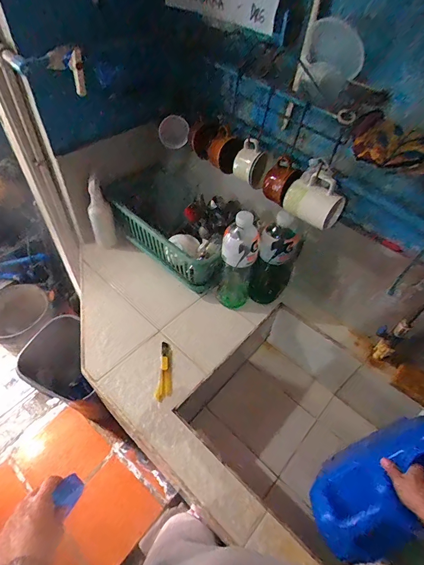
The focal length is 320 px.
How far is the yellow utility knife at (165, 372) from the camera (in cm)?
81.1
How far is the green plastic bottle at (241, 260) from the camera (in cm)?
85.8
